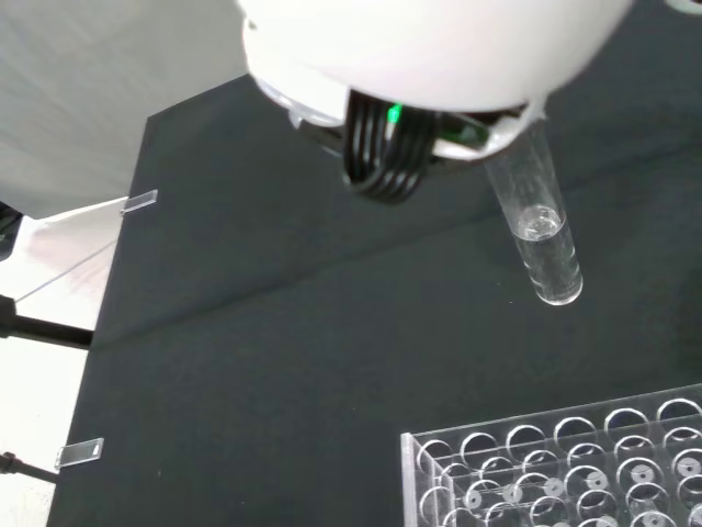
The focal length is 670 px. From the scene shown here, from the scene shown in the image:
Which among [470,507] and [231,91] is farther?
[231,91]

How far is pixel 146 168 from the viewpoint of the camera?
76.7 centimetres

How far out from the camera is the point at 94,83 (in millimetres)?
1613

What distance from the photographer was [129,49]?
4.977 feet

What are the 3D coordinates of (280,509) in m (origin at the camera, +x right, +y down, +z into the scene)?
(-0.049, 0.164, 0.451)

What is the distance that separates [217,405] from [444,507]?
0.689 feet

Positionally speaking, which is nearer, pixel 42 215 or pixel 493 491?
pixel 493 491

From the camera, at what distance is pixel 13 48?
1526 millimetres

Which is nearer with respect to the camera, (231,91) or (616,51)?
(616,51)

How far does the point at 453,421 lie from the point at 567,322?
0.325 ft

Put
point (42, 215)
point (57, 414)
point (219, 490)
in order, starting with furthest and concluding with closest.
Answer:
1. point (42, 215)
2. point (57, 414)
3. point (219, 490)

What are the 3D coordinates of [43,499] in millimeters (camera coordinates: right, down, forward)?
(-655, 495, 1426)

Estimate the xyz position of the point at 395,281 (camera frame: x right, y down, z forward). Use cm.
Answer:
(3.2, 1.3, 52.0)

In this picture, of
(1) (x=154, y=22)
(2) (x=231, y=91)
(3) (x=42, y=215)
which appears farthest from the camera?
(3) (x=42, y=215)

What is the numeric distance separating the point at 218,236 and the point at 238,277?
0.065 metres

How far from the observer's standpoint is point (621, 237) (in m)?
0.460

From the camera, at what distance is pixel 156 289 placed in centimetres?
63.7

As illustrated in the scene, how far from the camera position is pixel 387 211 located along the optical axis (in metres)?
0.567

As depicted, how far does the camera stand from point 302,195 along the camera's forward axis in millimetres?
625

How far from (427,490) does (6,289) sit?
2005 millimetres

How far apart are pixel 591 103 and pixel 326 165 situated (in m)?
0.239

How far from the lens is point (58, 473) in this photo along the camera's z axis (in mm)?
556

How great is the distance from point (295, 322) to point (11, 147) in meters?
1.614
